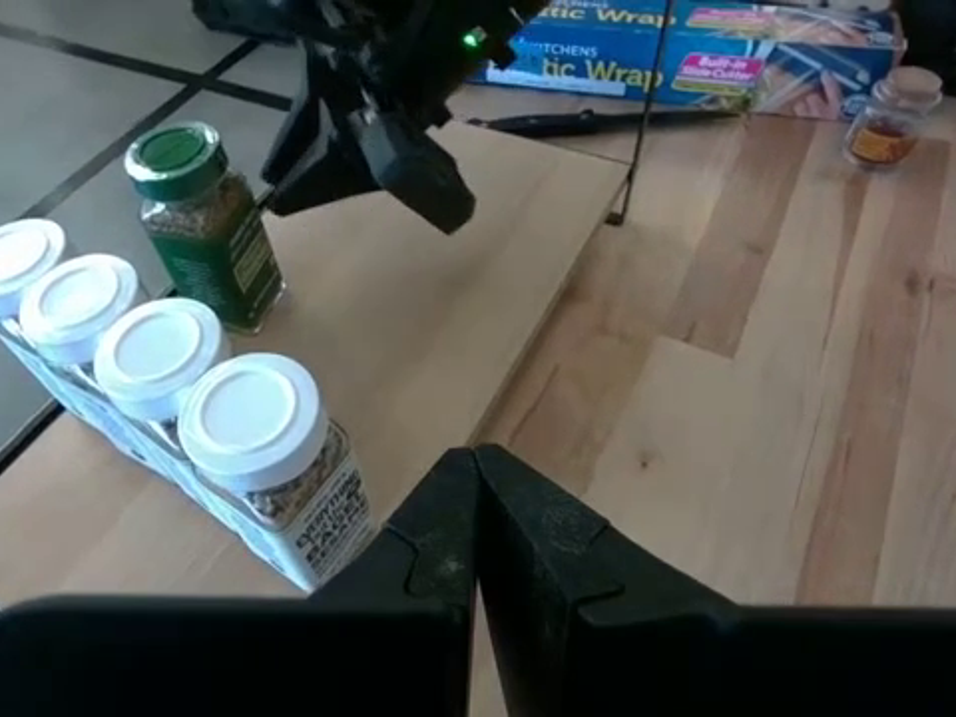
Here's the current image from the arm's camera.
> Looking at this picture, how long is the green-lidded spice jar seen at (200, 212)?
11.2 centimetres
> Would you mind estimating how wide the green lid is?
4.1 centimetres
> How wide does the green-lidded spice jar seen at (200, 212) measure?
5.2 centimetres
